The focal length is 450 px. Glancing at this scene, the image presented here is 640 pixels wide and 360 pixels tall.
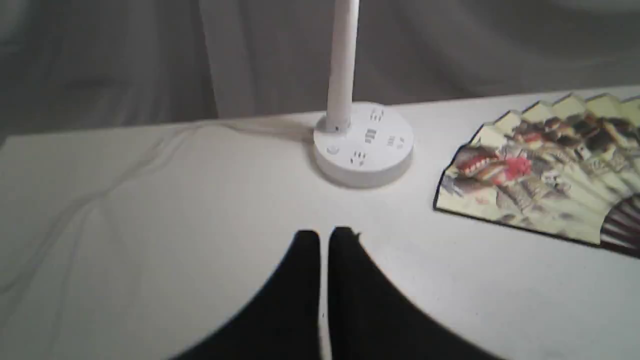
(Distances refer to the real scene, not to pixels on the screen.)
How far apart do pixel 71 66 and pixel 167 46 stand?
32.1cm

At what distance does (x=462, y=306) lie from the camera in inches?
19.51

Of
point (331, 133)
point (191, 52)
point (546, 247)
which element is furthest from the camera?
point (191, 52)

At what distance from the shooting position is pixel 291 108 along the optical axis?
1565mm

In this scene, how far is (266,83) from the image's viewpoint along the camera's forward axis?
4.914ft

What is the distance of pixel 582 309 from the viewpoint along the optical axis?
0.488 m

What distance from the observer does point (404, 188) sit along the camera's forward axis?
2.025ft

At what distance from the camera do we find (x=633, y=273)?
1.693ft

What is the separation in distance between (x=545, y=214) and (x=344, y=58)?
32.3cm

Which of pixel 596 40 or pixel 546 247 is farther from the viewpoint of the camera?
pixel 596 40

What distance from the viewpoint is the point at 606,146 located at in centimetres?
65.5

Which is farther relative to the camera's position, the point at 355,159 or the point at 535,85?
the point at 535,85

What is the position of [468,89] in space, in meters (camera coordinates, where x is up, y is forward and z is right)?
(0.230, 1.630, 0.554)

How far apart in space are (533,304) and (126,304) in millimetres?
450

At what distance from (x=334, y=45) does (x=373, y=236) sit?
0.242 meters

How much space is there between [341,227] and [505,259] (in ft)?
0.644

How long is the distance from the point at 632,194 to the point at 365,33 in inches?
39.54

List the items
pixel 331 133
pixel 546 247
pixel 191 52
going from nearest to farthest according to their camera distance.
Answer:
pixel 546 247
pixel 331 133
pixel 191 52

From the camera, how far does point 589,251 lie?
1.767ft

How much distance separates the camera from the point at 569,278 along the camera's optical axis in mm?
515

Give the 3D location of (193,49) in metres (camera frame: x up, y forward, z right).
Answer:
(0.325, 1.413, -0.379)

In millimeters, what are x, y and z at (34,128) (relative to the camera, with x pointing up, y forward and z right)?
(89, 1592, -982)

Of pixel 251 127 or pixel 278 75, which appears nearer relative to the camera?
pixel 251 127
